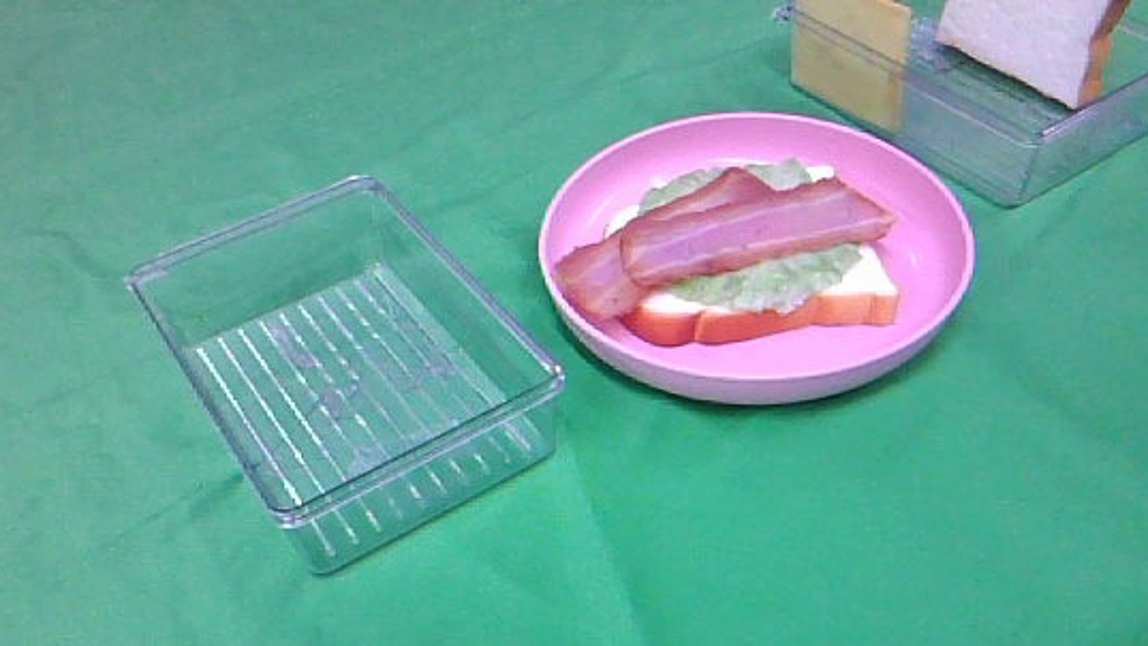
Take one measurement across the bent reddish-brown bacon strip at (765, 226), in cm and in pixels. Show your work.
Actual size ≈ 13.3 cm
Edge pixels: (623, 258), (876, 203)
Size in the image = √((876 - 623)² + (258 - 203)²) = 259 px
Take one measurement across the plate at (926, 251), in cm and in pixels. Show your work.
Actual size ≈ 20.8 cm
Edge pixels: (539, 258), (973, 258)
Size in the image = 973 - 539 = 434 px
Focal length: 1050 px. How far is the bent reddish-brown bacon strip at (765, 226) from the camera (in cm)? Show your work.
Distance from the camera = focal length · actual size / size in the image = 1050 · 13.3 / 259 = 53.9 cm
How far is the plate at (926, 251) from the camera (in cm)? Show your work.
Distance from the camera = focal length · actual size / size in the image = 1050 · 20.8 / 434 = 50.3 cm
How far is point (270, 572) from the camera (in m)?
0.45
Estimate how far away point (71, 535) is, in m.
0.47
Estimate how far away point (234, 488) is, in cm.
47.8
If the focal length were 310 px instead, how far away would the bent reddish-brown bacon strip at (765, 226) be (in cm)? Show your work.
Distance from the camera = focal length · actual size / size in the image = 310 · 13.3 / 259 = 15.9 cm
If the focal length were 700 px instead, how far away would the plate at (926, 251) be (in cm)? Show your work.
Distance from the camera = focal length · actual size / size in the image = 700 · 20.8 / 434 = 33.5 cm
